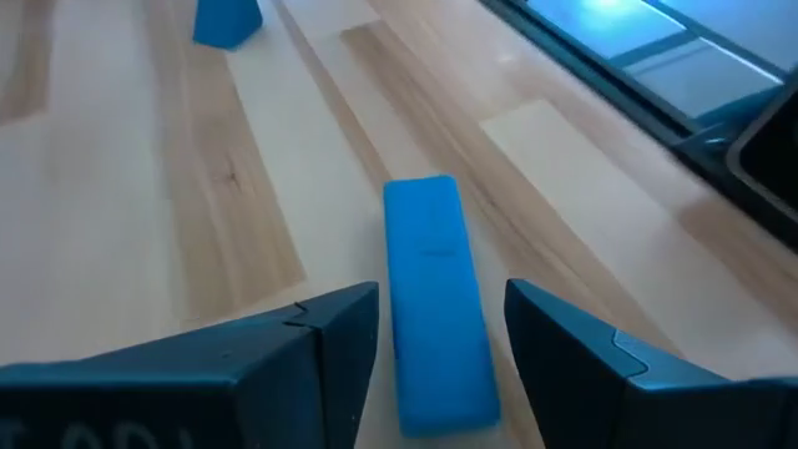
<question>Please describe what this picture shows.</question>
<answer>The picture shows a blue rectangular block lying on a wooden surface between the two dark jaws of a gripper, with part of another blue object at the upper left and a dark-framed item at the upper right.</answer>
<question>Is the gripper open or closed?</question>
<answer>The gripper is open.</answer>
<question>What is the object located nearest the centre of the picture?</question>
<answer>A blue rectangular block.</answer>
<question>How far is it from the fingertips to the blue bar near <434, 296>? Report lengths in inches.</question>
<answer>0.4 inches</answer>
